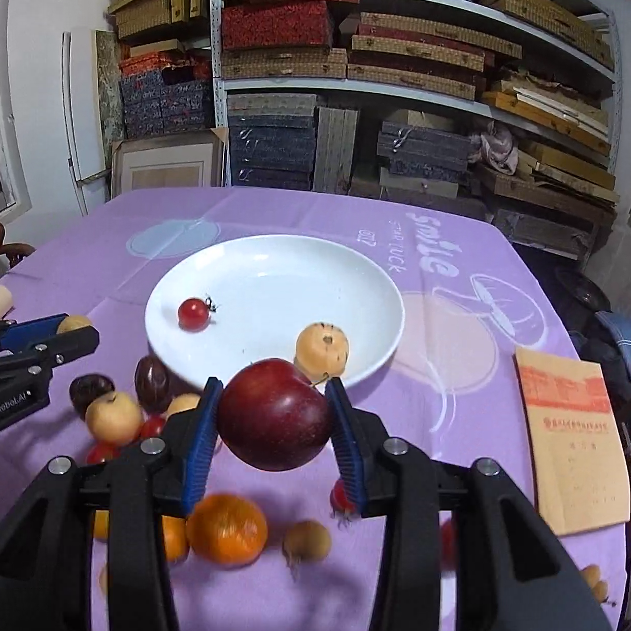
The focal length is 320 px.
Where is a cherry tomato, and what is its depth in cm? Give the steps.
Location: (193, 313)
Edge pixels: (196, 297), (196, 331)
Size in the image = 331 - 297 = 34 px
Physical size ≈ 3.4 cm
Depth = focal length × physical size / size in the image = 320 × 3.4 / 34 = 32.0 cm
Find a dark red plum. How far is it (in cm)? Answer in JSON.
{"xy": [274, 414], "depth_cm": 9.3}
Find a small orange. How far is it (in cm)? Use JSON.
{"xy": [322, 349], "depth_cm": 24.9}
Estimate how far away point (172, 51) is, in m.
1.218
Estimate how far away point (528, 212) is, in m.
0.985
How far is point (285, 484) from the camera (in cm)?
19.7
